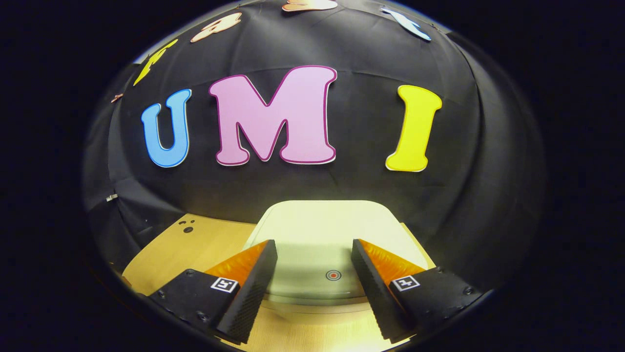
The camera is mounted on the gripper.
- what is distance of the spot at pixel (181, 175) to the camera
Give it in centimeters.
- 43.7 centimeters
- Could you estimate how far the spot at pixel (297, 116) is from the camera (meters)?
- 0.343 meters
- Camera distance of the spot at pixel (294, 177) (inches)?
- 17.2 inches
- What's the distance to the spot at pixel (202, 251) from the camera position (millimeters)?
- 416 millimeters
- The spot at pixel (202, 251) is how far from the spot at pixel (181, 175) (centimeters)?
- 33.1 centimeters
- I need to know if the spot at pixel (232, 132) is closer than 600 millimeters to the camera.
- yes
